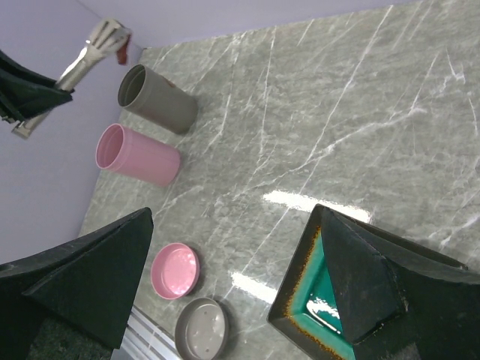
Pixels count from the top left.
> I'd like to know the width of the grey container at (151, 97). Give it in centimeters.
Somewhere near 10.1 centimeters.
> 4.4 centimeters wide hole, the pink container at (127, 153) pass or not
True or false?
false
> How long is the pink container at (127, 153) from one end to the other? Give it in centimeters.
Looks like 18.3 centimeters.
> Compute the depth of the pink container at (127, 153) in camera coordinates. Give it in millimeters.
That's 612 millimeters.
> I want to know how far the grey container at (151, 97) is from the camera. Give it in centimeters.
Estimated at 63.5 centimeters.
